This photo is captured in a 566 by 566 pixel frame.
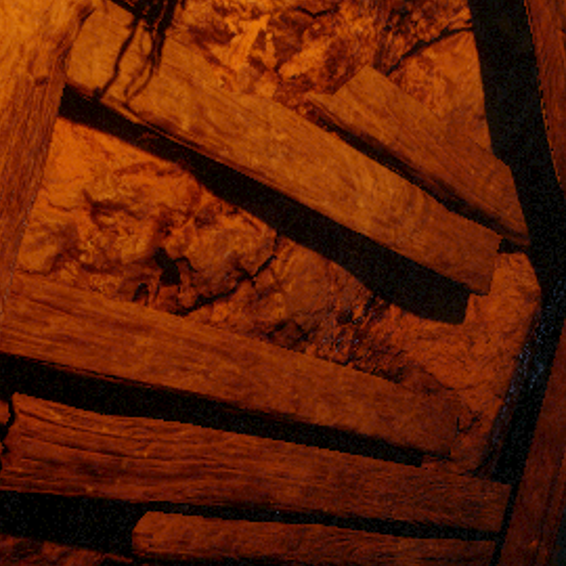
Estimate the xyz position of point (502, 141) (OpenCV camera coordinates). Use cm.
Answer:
(92, -55, 299)

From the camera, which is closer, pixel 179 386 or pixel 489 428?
pixel 179 386

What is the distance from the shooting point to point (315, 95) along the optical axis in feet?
7.46

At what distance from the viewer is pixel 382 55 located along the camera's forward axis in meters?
2.48

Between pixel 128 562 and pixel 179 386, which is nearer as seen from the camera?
pixel 179 386

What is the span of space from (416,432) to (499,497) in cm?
76

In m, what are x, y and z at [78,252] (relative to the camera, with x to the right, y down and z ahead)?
(-0.59, -0.07, 2.00)

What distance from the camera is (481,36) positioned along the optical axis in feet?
9.12

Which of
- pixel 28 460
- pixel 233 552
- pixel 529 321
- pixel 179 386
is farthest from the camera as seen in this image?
pixel 529 321

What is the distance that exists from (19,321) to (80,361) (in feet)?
0.61

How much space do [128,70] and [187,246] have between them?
0.55m

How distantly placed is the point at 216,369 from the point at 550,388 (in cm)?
174

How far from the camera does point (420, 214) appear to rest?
2593 mm

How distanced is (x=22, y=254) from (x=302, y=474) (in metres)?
1.16

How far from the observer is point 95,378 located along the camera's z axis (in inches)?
72.6

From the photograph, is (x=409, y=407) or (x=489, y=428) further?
(x=489, y=428)

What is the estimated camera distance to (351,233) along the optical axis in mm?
2644

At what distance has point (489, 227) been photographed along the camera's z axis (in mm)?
2914

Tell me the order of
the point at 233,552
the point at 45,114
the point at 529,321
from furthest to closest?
the point at 529,321
the point at 233,552
the point at 45,114

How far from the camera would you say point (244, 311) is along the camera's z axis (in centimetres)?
242

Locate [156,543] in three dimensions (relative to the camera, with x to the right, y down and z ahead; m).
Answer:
(-0.39, 0.81, 1.96)

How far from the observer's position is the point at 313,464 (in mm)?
2324

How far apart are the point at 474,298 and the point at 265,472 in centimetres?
145
